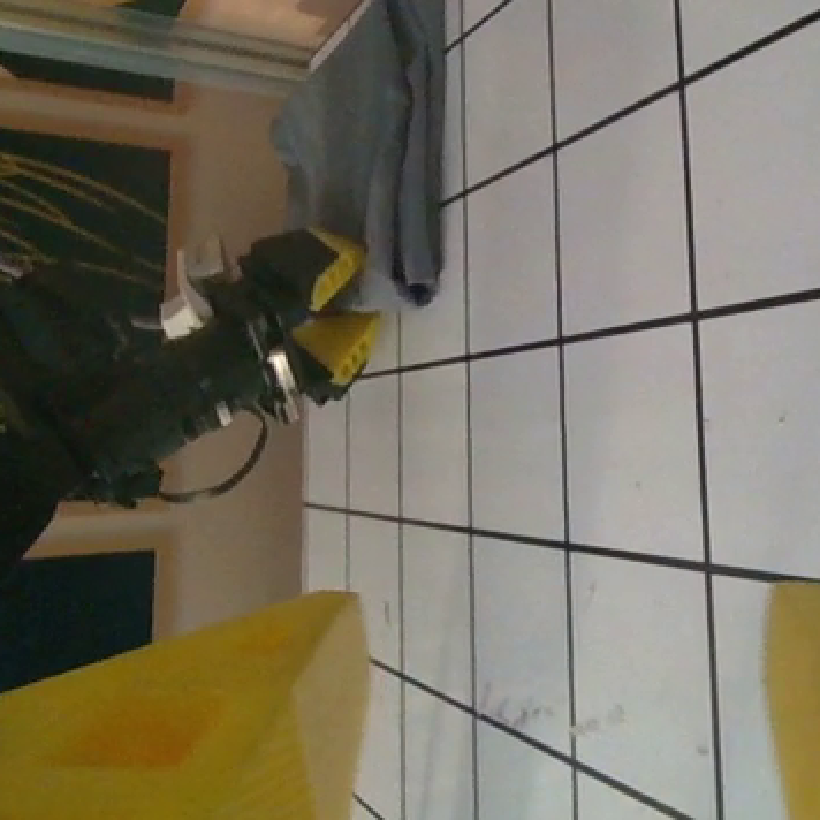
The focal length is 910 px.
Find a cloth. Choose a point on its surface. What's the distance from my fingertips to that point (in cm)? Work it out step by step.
Where the fingertips would meet: pixel (565, 635), depth: about 9.3 cm
Cloth: pixel (358, 134), depth: about 62.9 cm
Forward = object depth - fingertip depth = 62.9 - 9.3 = 53.6 cm
Right of the fingertips: about -13.1 cm
Down from the fingertips: about -14.9 cm
Total distance = sqrt(forward^2 + right^2 + down^2) = sqrt(53.6^2 + (-13.1)^2 + (-14.9)^2) = 57.2 cm
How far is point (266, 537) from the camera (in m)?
0.80
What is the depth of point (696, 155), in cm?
37.7
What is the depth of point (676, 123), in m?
0.39
